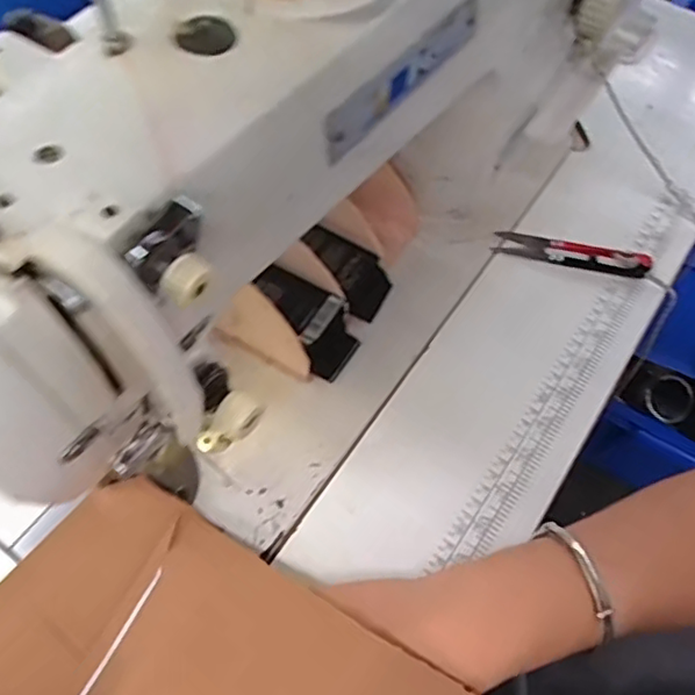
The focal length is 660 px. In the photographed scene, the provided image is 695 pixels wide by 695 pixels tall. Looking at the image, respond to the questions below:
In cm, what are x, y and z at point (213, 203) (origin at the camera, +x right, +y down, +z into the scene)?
(-4.4, -4.8, 21.8)

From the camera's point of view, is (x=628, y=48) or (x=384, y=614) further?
(x=628, y=48)

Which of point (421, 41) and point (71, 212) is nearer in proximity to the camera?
point (71, 212)

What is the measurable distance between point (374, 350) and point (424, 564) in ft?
0.439

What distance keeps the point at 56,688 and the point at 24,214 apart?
0.252m

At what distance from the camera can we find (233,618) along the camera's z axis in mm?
316

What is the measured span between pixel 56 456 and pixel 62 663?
0.171m

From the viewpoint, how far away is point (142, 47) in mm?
225

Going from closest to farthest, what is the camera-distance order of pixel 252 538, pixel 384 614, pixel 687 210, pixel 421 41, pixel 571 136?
pixel 421 41 < pixel 384 614 < pixel 252 538 < pixel 687 210 < pixel 571 136

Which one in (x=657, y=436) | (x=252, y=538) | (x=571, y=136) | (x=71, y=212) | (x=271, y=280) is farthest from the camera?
(x=657, y=436)

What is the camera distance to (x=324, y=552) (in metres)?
0.361

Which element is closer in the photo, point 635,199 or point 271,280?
point 271,280

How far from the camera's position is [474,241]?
468 millimetres

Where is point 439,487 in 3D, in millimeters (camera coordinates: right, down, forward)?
(53, 80, 378)

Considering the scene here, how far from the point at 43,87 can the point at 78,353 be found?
0.093 metres

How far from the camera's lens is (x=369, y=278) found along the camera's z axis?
43.1 cm

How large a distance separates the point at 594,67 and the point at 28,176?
0.373 m

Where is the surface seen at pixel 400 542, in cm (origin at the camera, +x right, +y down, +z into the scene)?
(2.9, 10.8, 36.4)

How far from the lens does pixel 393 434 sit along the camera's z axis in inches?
15.46

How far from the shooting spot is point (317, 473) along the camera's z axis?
0.383 metres

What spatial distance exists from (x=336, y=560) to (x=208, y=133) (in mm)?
239

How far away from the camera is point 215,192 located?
0.218 meters

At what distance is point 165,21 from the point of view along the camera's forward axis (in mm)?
228
